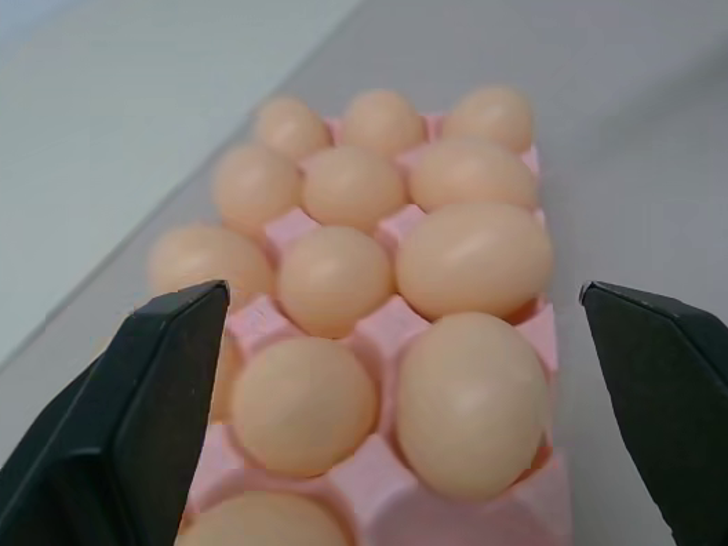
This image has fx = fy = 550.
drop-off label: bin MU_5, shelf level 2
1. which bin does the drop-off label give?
The label gives bin MU_5.
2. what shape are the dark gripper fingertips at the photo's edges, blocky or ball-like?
blocky and angular
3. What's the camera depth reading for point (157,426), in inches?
2.7 inches
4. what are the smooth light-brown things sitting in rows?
eggs
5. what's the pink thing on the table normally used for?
It's normally used to hold eggs and keep them from rolling or breaking.
